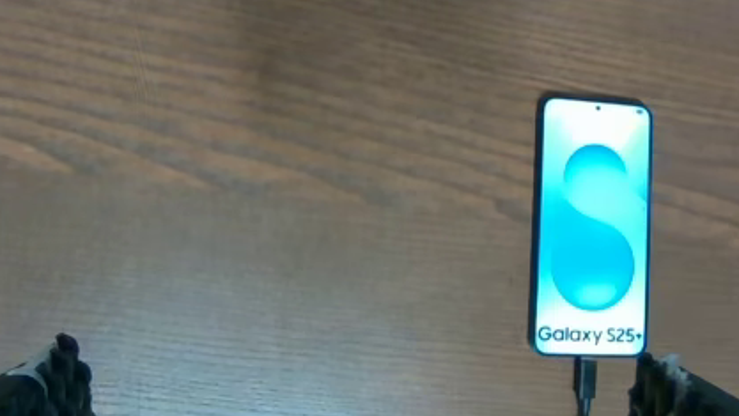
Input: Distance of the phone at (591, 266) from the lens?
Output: 35.1 cm.
